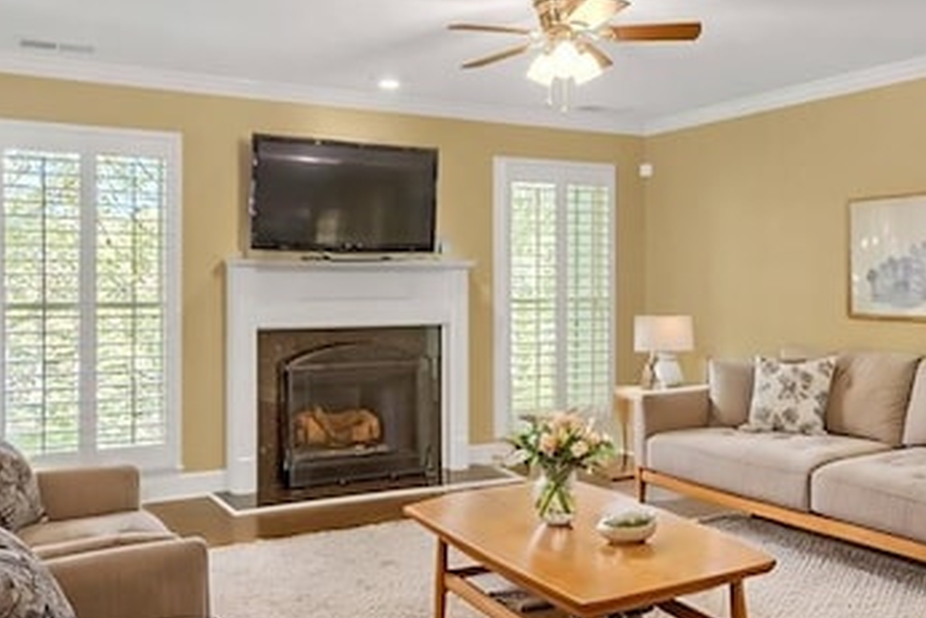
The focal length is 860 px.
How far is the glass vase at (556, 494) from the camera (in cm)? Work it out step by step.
Endpoints: (553, 470), (553, 525)
True size: about 21.6 cm
Size in pixels = 525 - 470 = 55 px
Depth = focal length * true size / size in pixels = 860 * 21.6 / 55 = 337.7 cm
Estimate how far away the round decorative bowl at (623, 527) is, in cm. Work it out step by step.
Endpoints: (597, 525), (656, 525)
True size: about 21.8 cm
Size in pixels = 656 - 597 = 59 px
Depth = focal length * true size / size in pixels = 860 * 21.8 / 59 = 317.8 cm
